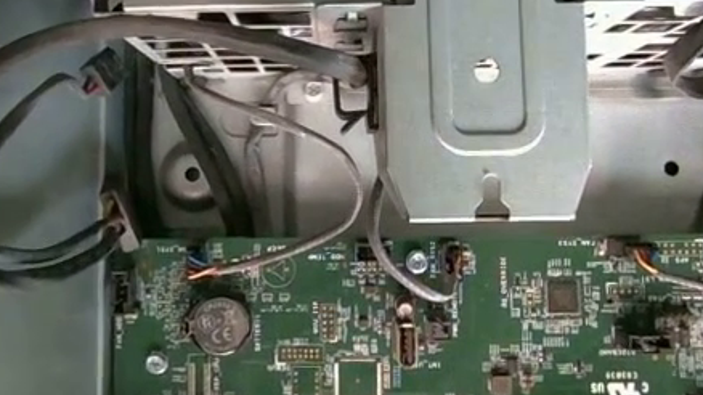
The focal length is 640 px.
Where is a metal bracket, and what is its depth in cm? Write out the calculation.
Pixel: (482, 137)
Opposite edges: (380, 52), (583, 46)
Size in pixels = √((583 - 380)² + (52 - 46)²) = 203 px
Real size ≈ 4.9 cm
Depth = focal length × real size / size in pixels = 640 × 4.9 / 203 = 15.4 cm
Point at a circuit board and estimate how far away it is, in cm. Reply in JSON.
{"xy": [564, 347], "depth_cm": 22.5}
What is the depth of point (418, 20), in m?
0.152
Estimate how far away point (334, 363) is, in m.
0.227
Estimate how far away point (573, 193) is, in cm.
14.9
